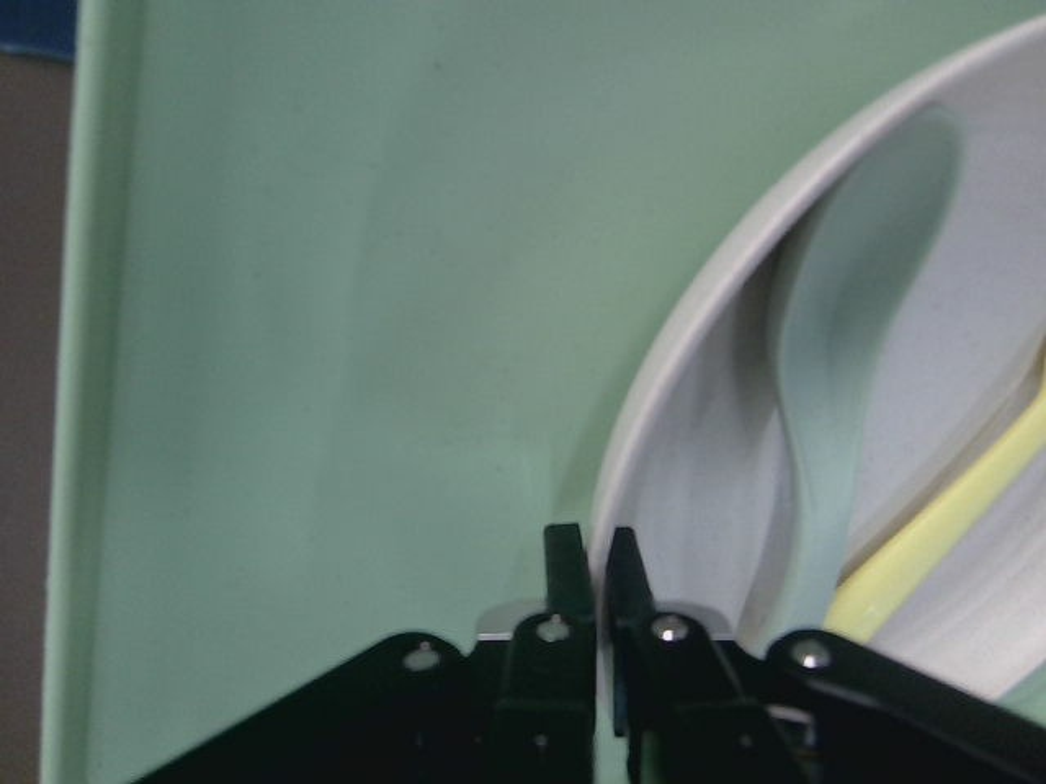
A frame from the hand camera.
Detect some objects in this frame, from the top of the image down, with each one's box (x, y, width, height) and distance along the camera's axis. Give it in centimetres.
1. green tray: [42, 0, 1001, 784]; 13.6 cm
2. light green spoon: [757, 108, 204, 534]; 15.8 cm
3. yellow spoon: [825, 366, 221, 276]; 20.1 cm

